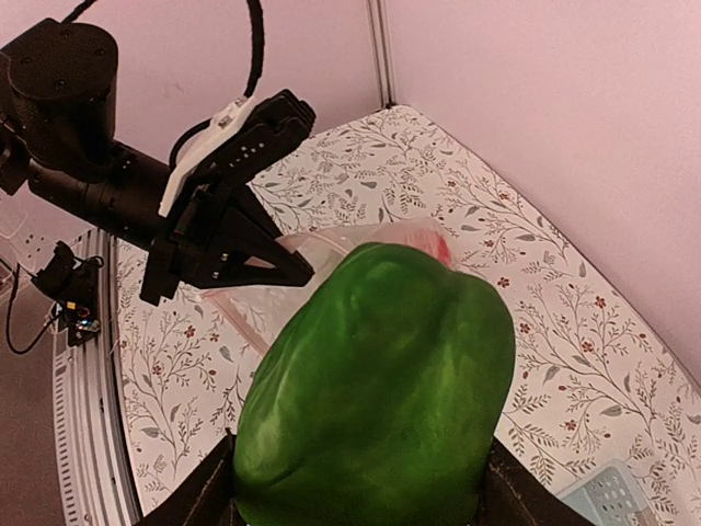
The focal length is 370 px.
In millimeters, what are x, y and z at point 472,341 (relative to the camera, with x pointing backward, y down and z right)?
(-80, 18, 27)

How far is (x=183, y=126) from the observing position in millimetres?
684

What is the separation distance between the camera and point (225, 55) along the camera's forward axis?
62.4 cm

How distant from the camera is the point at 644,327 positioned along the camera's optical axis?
39.9 cm

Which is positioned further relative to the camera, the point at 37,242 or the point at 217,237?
the point at 37,242

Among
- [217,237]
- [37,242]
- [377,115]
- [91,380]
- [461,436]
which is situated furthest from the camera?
[377,115]

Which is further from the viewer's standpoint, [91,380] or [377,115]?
[377,115]

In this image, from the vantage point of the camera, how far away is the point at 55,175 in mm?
173

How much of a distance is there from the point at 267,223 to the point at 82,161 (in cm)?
12.1

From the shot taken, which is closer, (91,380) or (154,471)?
(154,471)

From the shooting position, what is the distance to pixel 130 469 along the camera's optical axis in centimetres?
38.7

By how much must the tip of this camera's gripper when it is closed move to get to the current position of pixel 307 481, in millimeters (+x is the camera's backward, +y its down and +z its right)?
(24, -5, -11)

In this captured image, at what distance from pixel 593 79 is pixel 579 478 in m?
0.46

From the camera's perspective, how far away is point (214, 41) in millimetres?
594

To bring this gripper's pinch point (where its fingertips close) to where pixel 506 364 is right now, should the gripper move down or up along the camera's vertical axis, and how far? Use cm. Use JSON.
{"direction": "up", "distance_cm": 2.7}

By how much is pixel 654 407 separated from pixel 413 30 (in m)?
0.74

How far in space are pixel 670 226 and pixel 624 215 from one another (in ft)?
0.24

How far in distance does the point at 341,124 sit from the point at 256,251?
0.71 meters

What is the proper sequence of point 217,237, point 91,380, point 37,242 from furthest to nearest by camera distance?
point 91,380 → point 37,242 → point 217,237

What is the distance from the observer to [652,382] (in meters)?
0.35

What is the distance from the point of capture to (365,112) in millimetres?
861

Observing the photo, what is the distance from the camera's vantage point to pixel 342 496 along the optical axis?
0.07 meters

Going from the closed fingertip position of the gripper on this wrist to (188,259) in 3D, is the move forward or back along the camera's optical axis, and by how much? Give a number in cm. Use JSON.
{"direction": "forward", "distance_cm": 9.2}

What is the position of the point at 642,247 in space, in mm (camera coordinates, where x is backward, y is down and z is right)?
(-388, -18, 382)

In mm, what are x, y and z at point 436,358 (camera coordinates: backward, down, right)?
(-78, 21, 18)

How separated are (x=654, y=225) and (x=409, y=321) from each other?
0.46 meters

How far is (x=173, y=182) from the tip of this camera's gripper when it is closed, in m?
0.16
